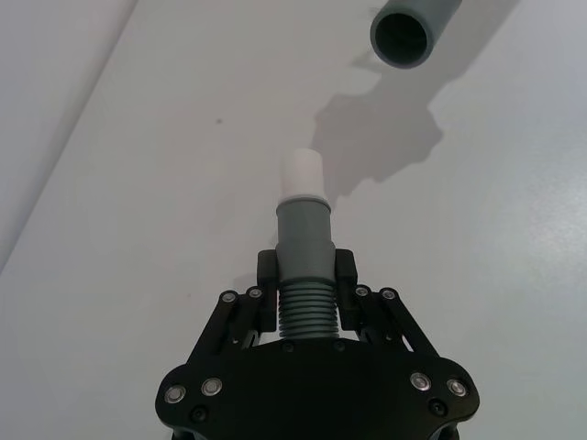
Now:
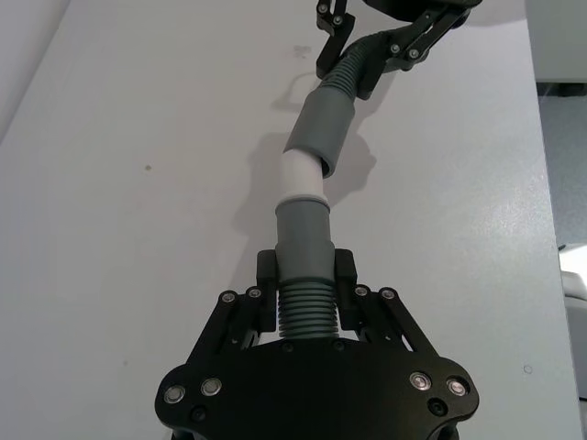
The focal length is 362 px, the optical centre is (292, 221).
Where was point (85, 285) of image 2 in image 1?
[170, 215]
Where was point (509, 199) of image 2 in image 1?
out of view
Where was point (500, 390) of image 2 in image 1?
[570, 369]
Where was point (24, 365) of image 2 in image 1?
[116, 276]
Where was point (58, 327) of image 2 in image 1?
[145, 249]
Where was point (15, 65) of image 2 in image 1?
[121, 17]
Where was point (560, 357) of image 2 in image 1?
out of view
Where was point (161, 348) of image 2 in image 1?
[234, 279]
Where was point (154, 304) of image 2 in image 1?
[230, 240]
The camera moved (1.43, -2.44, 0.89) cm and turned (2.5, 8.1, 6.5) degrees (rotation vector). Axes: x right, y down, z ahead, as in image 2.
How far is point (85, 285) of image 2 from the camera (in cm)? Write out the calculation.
In image 1: (170, 215)
Lens distortion: small
With the camera's turn undone = (170, 215) rotated by (-2.5, -8.1, -6.5) degrees = (111, 249)
Shift in y = 249 - 285 = -36 px
Pixels from centre = 249 - 221 = 28 px
Depth = (focal length * move down - pixels from centre * move ahead) / shift = (362 * (-2.44) - 28 * 0.89) / (-36) = (-883.28 - 24.92) / (-36) = -908.2 / (-36) = 25.2 cm
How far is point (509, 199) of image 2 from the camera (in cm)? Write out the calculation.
In image 1: out of view, so can't triangulate
Depth by eye: about 28.6 cm
